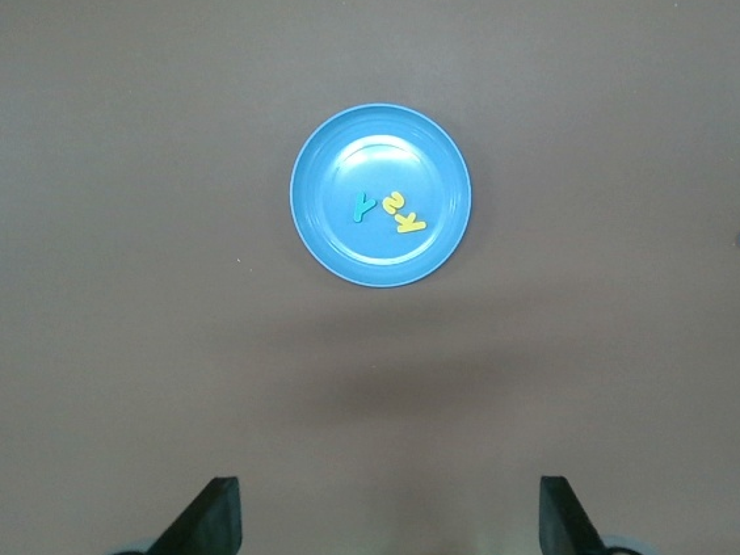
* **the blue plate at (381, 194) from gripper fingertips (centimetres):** 44.4
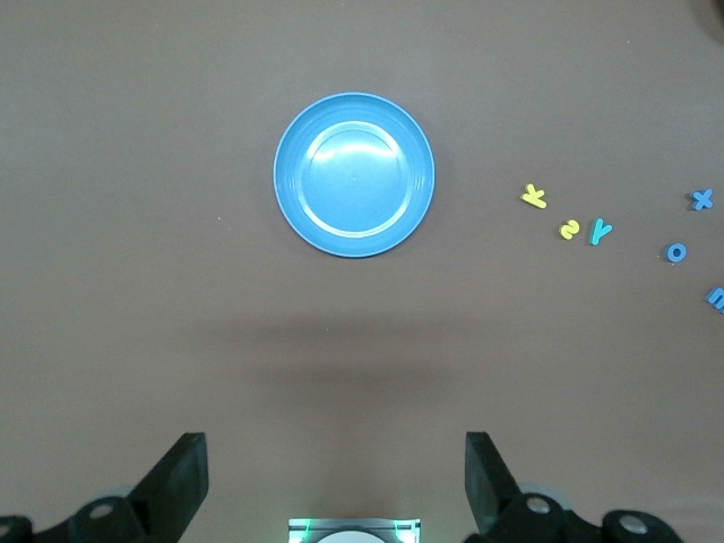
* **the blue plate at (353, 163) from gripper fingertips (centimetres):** 43.7
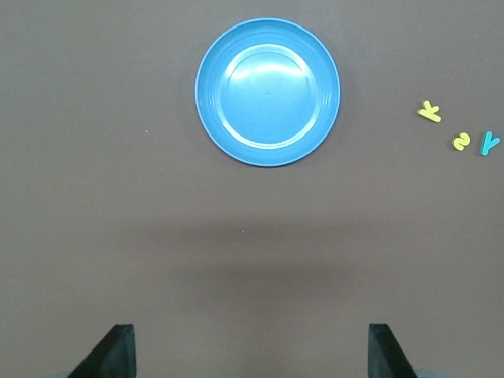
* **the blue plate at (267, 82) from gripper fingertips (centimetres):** 43.7
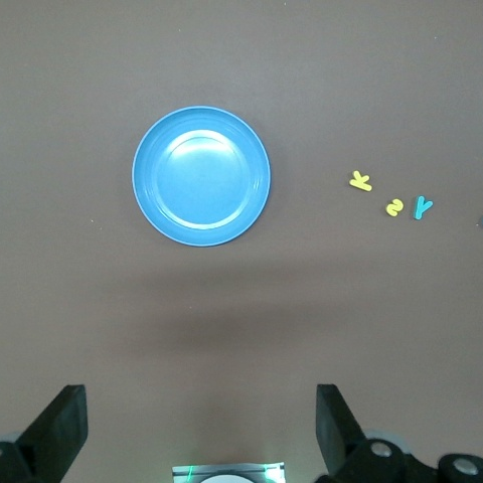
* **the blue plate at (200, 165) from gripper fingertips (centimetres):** 44.5
